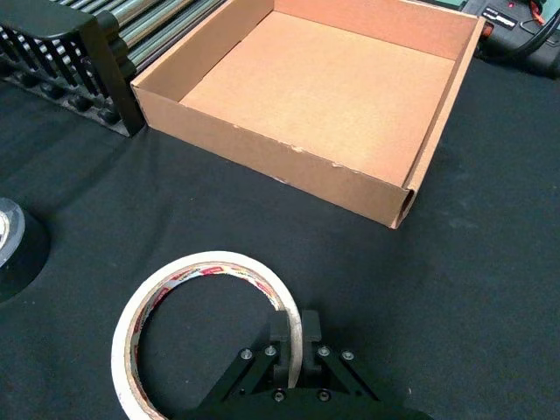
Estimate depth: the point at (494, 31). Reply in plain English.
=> About 28.7 cm.
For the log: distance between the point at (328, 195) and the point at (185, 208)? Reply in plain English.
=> Looks like 9.3 cm.
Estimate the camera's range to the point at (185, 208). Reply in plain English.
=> Its depth is about 22.3 cm.
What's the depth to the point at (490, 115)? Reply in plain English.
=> The point at (490, 115) sits about 26.8 cm away.
